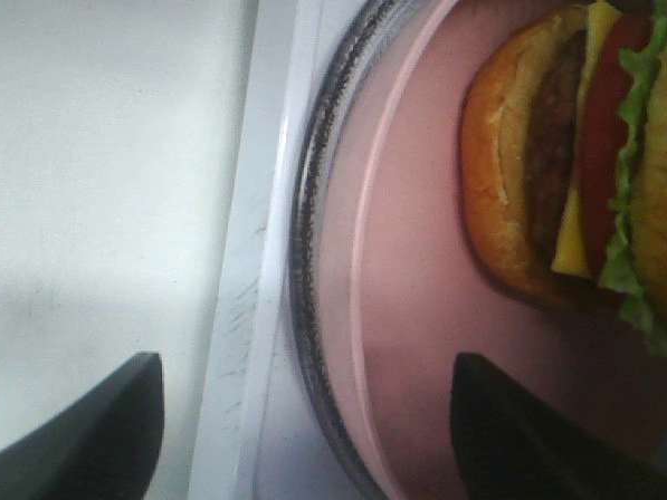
The pink plate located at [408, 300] sits 19 cm from the camera.
The TCP reaches the burger after a tool-frame translation of 7 cm right, 5 cm up and 6 cm forward.
The lateral offset of the pink plate from the gripper fingertips is 3 cm right.
